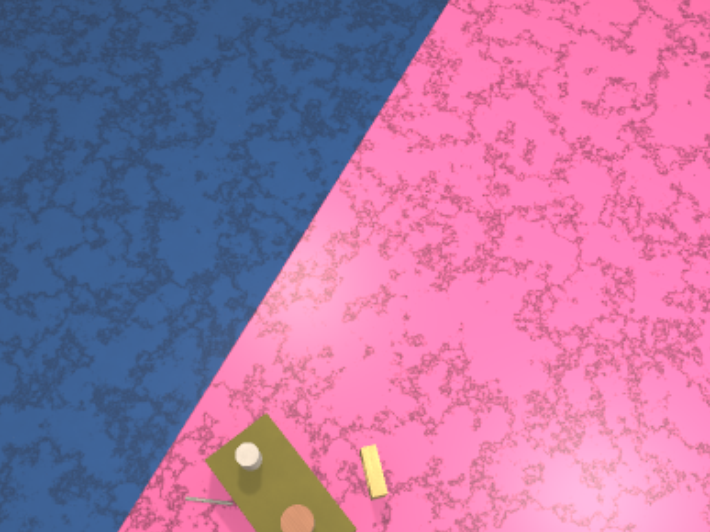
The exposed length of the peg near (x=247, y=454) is 1.6 inches.
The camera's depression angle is 65 deg.
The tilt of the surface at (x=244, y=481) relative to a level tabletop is 0 deg.
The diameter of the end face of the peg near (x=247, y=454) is 1.1 inches.
